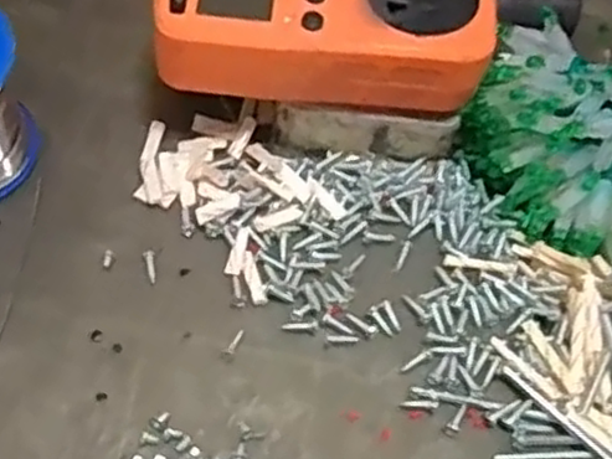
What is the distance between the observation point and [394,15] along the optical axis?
1.091 ft

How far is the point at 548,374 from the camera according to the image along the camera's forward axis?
12.91 inches

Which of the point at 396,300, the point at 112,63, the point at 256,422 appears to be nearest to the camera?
the point at 256,422

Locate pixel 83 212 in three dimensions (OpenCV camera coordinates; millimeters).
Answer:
(-94, -7, 346)

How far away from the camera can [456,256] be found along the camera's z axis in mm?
353

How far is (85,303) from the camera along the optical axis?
324 mm

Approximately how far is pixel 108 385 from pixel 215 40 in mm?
135

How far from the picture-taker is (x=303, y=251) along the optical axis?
347 millimetres

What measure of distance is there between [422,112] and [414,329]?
8.6cm

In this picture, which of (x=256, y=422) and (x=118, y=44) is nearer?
(x=256, y=422)

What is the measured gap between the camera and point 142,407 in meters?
0.304

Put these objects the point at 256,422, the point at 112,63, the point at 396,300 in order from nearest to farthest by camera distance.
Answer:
the point at 256,422 → the point at 396,300 → the point at 112,63

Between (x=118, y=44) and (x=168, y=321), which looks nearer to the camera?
(x=168, y=321)

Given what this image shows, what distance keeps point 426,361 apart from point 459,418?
0.083ft

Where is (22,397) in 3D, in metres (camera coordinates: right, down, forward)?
(-0.107, 0.063, 0.299)

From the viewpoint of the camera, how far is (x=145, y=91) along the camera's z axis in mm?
377

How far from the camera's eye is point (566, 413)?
320 millimetres

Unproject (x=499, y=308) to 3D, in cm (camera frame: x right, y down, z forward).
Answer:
(7.6, 3.2, 34.4)

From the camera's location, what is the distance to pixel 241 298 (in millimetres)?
333

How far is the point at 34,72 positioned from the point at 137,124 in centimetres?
5.7

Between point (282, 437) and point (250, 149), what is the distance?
12.7 centimetres

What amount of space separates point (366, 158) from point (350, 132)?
1.4cm
